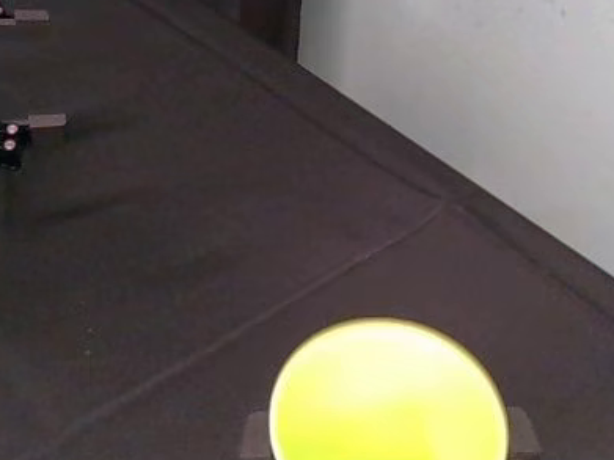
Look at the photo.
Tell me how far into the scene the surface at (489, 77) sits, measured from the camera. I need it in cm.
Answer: 76.0 cm
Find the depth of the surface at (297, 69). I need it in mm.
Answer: 604 mm
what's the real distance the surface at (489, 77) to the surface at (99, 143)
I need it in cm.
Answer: 48.6 cm
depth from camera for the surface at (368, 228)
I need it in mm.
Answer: 440 mm
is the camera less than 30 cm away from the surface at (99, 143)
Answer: no
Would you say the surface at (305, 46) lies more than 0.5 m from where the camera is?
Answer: yes
